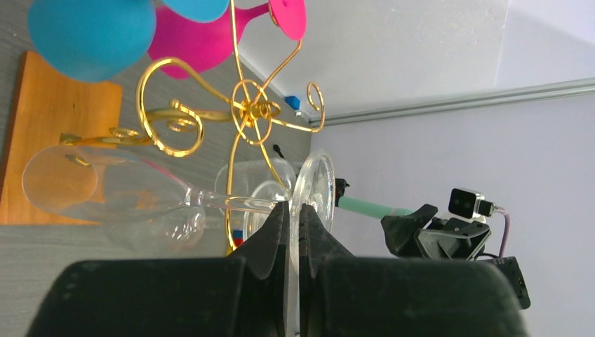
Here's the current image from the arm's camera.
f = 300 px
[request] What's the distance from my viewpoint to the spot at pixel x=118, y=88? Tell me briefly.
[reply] Seen from the camera, the spot at pixel x=118, y=88 lies at a depth of 18.4 in.
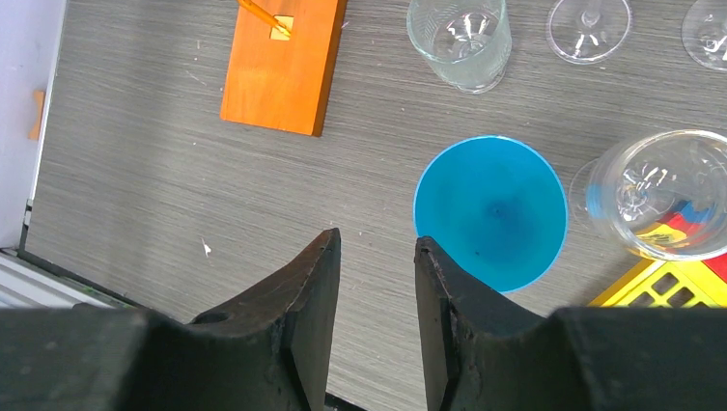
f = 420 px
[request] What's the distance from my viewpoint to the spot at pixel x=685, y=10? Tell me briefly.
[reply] Seen from the camera, the spot at pixel x=685, y=10 lies at a depth of 12.5 in.
